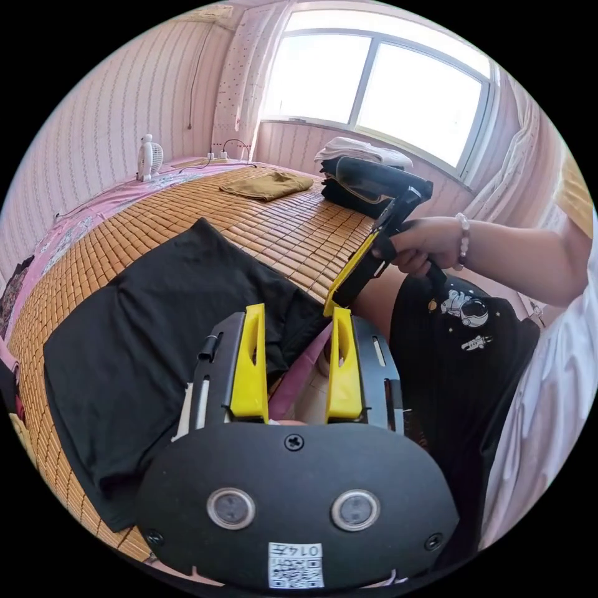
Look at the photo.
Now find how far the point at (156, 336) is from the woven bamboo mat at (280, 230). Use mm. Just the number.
302
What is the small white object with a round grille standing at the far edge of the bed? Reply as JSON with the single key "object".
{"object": "fan"}
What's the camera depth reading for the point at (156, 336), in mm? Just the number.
171
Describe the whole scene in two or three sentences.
A person wearing a beaded bracelet holds a black and yellow gripper beside a bed covered with a brown slatted mat. A black garment is spread out on the mat, with folded clothes stacked near the window and a small white fan further back. The room has pink striped walls, and another black and yellow gripper fills the foreground.
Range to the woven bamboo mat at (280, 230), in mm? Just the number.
354
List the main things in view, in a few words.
Grippers, clothes, slatted mat, fan, window, curtains, person
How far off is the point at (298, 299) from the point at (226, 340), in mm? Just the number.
159
